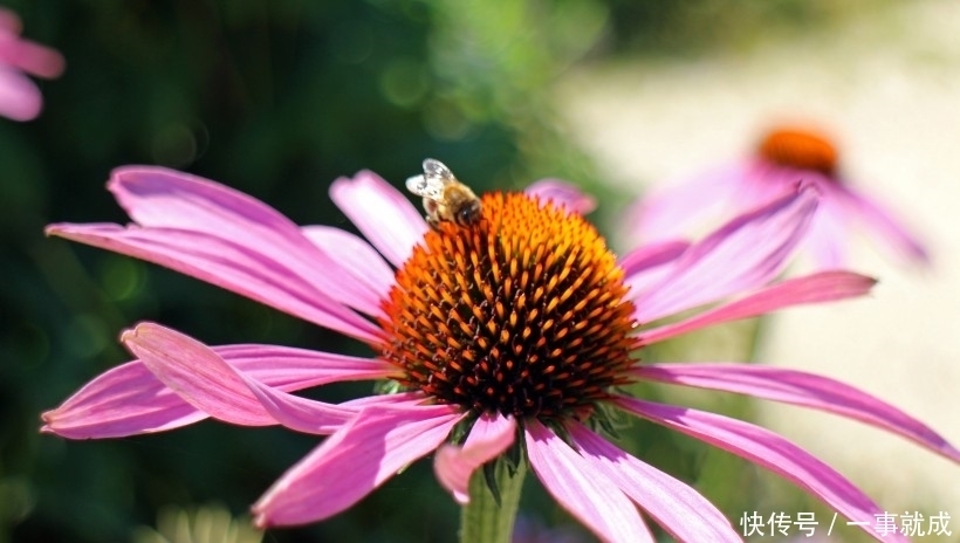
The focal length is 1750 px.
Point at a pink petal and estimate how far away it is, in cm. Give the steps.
Pixel: (168, 409)
Endpoints: (45, 419), (389, 366)
Apparent span = sqrt((389 - 45)^2 + (419 - 366)^2) = 348 px
Actual span ≈ 4.7 cm
Depth = focal length * actual span / apparent span = 1750 * 4.7 / 348 = 23.6 cm
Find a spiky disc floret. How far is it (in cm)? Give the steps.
Pixel: (511, 313)
Endpoints: (384, 308), (630, 315)
Apparent span = sqrt((630 - 384)^2 + (315 - 308)^2) = 246 px
Actual span ≈ 3.7 cm
Depth = focal length * actual span / apparent span = 1750 * 3.7 / 246 = 26.3 cm
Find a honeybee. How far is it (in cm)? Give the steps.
Pixel: (444, 196)
Endpoints: (413, 176), (475, 221)
Apparent span = sqrt((475 - 413)^2 + (221 - 176)^2) = 77 px
Actual span ≈ 1.2 cm
Depth = focal length * actual span / apparent span = 1750 * 1.2 / 77 = 27.3 cm
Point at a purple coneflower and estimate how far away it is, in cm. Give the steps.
Pixel: (773, 183)
Endpoints: (637, 201), (916, 236)
Apparent span = sqrt((916 - 637)^2 + (236 - 201)^2) = 281 px
Actual span ≈ 7.9 cm
Depth = focal length * actual span / apparent span = 1750 * 7.9 / 281 = 49.2 cm
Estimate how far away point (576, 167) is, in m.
0.564
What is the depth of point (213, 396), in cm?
21.8
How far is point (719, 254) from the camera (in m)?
0.286
